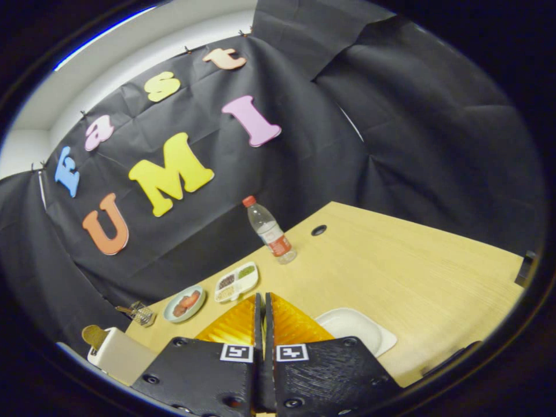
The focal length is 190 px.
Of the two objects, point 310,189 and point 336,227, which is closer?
point 336,227

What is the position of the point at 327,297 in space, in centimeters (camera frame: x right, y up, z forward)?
(9.8, -19.7, 31.5)

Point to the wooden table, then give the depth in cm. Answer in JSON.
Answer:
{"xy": [416, 277], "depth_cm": 23.0}

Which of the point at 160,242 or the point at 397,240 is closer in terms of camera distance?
the point at 397,240

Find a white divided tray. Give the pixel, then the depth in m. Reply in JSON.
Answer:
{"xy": [237, 282], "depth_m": 0.519}

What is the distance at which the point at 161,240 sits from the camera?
2.459 ft

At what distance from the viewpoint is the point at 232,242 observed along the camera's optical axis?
0.83 metres

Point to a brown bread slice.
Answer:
(94,334)

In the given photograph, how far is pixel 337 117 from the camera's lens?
2.602 feet

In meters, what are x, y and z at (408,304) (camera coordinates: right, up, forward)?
(0.202, -0.166, 0.193)

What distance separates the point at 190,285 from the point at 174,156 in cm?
73.1

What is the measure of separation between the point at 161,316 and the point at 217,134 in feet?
3.12

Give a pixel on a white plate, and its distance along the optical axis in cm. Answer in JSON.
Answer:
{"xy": [355, 328], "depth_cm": 20.0}

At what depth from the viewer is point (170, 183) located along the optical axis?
0.75 metres

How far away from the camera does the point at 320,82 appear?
0.70 metres

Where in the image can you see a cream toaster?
(117,354)

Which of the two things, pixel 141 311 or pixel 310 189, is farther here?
pixel 310 189

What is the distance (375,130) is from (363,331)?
0.84 metres

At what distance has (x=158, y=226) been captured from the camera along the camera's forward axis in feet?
2.45

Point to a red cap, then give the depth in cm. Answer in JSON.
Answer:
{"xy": [249, 201], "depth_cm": 47.7}

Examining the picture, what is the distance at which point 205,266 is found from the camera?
809mm

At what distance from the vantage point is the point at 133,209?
70.8 cm

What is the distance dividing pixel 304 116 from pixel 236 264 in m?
0.83
